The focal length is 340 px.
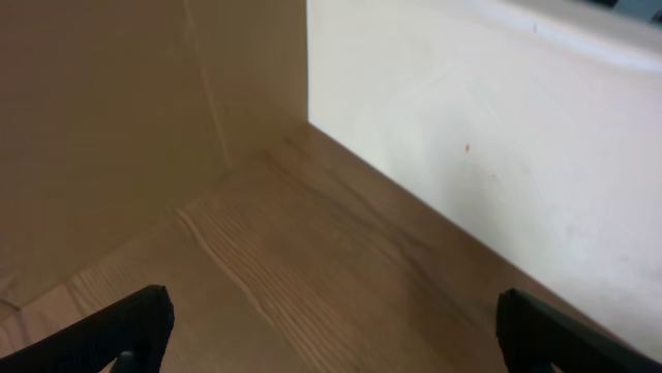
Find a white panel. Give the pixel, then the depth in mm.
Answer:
[497, 123], 470 mm

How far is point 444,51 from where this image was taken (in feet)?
1.523

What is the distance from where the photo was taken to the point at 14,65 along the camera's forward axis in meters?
0.344

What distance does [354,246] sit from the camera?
0.600 metres

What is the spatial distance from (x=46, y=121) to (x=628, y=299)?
0.801 m

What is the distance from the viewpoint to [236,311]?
0.517 m

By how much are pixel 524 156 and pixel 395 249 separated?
0.841ft

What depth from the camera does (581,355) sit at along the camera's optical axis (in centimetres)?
6.3

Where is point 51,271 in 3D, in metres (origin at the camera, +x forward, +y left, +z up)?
(0.506, 0.431, -0.130)

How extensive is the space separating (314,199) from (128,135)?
33.1 centimetres

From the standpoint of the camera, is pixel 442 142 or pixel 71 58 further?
pixel 442 142

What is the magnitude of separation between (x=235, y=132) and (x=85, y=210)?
0.884ft

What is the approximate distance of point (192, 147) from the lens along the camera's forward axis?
0.580m

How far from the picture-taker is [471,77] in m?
0.458

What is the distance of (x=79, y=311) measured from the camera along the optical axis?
50.6 cm

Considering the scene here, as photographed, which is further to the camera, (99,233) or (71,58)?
(99,233)

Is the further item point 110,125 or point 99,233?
point 99,233

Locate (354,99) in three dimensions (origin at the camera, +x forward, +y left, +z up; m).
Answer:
(0.648, -0.040, 0.167)
